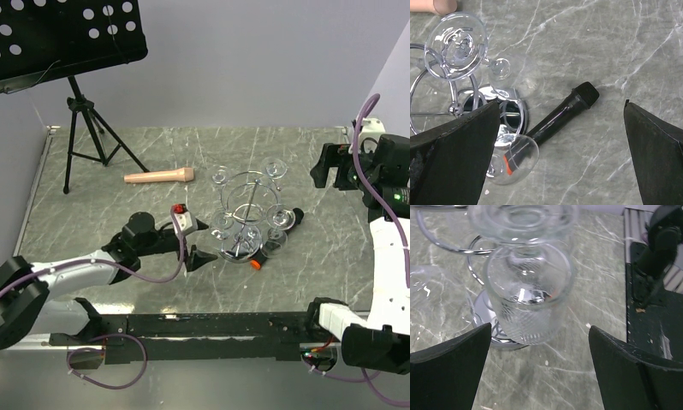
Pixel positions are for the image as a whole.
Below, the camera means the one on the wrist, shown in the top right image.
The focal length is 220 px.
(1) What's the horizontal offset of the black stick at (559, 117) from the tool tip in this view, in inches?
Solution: Left 0.5 inches
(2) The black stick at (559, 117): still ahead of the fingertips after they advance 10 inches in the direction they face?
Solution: No
